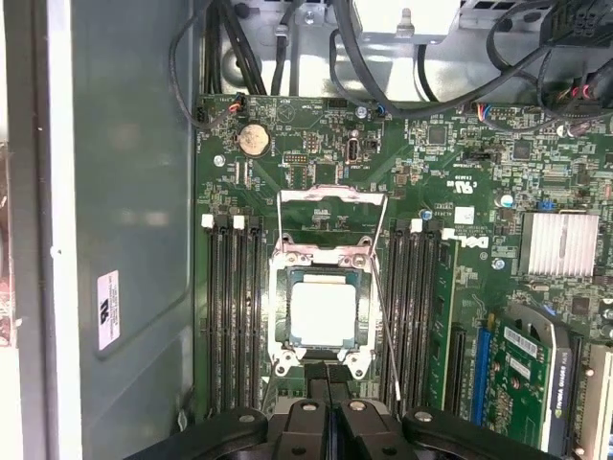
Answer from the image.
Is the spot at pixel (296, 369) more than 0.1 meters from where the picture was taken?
Yes
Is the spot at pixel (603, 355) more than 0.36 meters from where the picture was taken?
No
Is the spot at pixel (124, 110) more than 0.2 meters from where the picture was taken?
No
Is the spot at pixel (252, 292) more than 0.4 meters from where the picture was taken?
No
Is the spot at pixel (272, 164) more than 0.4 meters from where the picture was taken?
No
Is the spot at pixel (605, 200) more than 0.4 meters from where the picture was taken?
No
